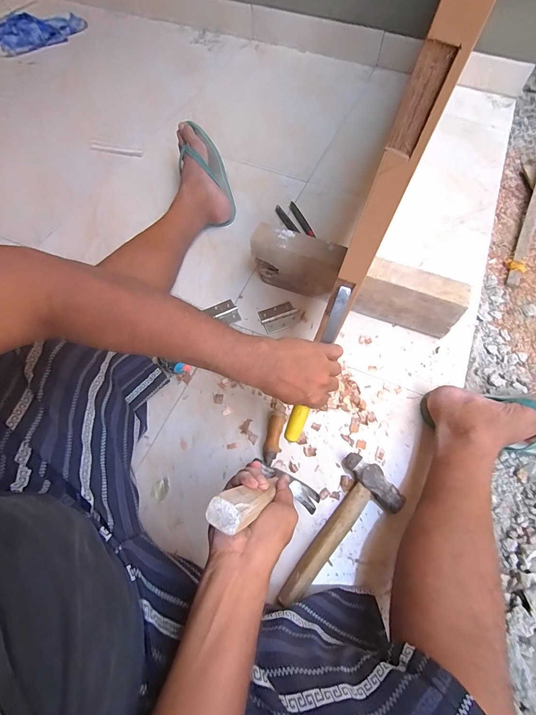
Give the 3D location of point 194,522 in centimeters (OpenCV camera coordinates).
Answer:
(-11.7, 26.5, 56.2)

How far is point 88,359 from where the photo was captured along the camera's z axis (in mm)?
549

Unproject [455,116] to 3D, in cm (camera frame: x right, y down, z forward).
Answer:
(59.3, -76.2, 103.5)

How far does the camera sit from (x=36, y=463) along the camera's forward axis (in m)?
0.460

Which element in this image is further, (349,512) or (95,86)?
(95,86)

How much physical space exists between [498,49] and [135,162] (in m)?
1.147

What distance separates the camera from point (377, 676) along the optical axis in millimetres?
344

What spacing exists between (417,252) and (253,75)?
35.07 inches

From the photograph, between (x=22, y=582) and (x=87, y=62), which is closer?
(x=22, y=582)

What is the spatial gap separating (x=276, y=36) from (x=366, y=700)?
178.7 centimetres

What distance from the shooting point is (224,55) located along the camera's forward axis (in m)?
1.215

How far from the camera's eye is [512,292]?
767 mm

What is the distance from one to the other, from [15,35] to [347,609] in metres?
1.984

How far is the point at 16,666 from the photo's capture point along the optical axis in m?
0.242

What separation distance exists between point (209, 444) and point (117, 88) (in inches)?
47.69

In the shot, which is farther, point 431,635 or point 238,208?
point 238,208

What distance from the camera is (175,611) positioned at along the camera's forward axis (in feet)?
1.303

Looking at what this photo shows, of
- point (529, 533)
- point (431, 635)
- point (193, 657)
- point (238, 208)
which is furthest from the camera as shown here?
point (238, 208)

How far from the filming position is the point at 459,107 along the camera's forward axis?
105.8 cm

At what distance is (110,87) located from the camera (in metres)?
1.134

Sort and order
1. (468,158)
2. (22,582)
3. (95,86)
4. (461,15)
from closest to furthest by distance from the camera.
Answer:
(461,15) < (22,582) < (468,158) < (95,86)

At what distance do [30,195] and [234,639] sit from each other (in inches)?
44.67

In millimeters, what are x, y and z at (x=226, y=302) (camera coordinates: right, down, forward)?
(-88, -121, 743)
